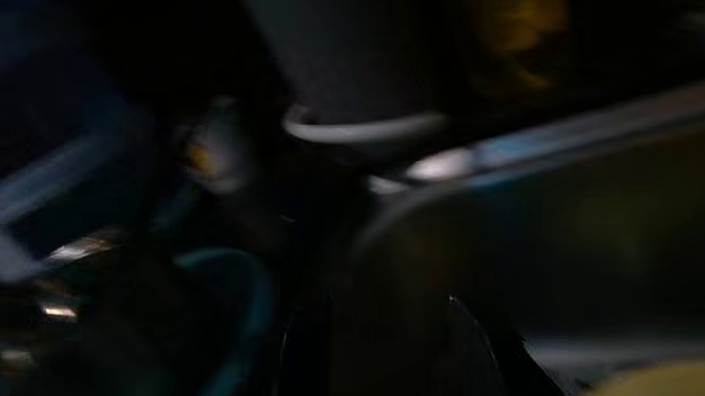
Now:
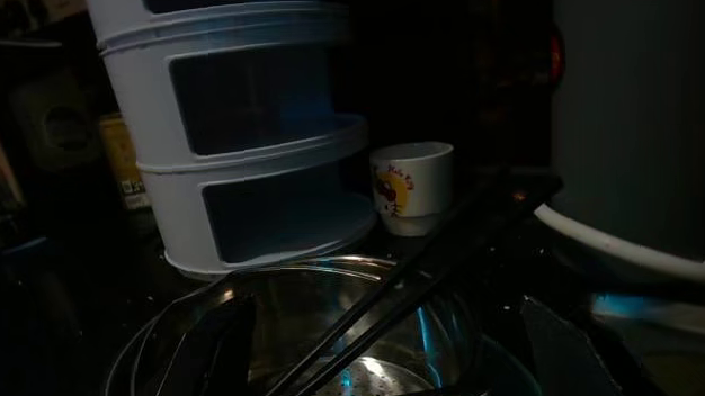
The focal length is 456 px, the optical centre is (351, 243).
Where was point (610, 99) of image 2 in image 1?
[284, 10]
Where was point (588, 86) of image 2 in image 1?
[265, 4]
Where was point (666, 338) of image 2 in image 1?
[419, 192]
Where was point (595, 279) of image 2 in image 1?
[363, 166]
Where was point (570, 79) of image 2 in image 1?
[253, 3]
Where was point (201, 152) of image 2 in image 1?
out of view
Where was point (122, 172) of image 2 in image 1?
out of view
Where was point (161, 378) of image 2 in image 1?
on the gripper
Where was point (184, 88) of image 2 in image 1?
out of view
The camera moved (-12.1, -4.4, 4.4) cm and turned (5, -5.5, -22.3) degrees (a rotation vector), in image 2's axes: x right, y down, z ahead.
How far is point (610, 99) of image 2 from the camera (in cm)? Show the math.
Same point in image 1: (284, 10)
Lens distortion: small
With the camera's turn undone = (284, 10) rotated by (-5, 5.5, 22.3) degrees = (411, 58)
Shift in x = 411 - 610 = -199 px
Pixels from centre = 411 - 351 = 60 px
Depth = (focal length * move right - pixels from centre * move ahead) / shift = (456 * (-12.1) - 60 * 4.4) / (-199) = (-5517.6 - 264) / (-199) = -5781.6 / (-199) = 29.1 cm
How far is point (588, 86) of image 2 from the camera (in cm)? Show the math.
Same point in image 1: (265, 4)
Lens distortion: small
With the camera's turn undone = (265, 4) rotated by (-5, 5.5, 22.3) degrees = (396, 47)
Shift in x = 396 - 588 = -192 px
Pixels from centre = 396 - 351 = 45 px
Depth = (focal length * move right - pixels from centre * move ahead) / shift = (456 * (-12.1) - 45 * 4.4) / (-192) = (-5517.6 - 198) / (-192) = -5715.6 / (-192) = 29.8 cm
